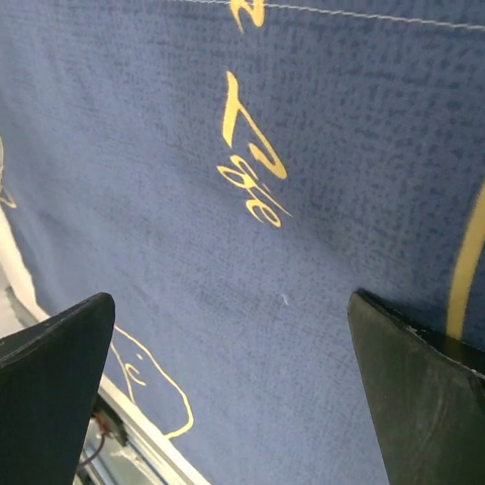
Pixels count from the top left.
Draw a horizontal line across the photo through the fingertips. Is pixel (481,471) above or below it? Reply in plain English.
Pixel (481,471) appears below the fingertips in the photo.
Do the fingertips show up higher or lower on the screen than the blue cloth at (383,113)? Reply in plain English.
The fingertips are lower in the photo.
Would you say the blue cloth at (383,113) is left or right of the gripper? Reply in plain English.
To center on the blue cloth at (383,113), the arm must translate right.
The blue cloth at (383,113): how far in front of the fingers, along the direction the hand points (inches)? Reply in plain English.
The blue cloth at (383,113) lies ahead of the gripper tips, along the gripper axis, by 0.4 in.
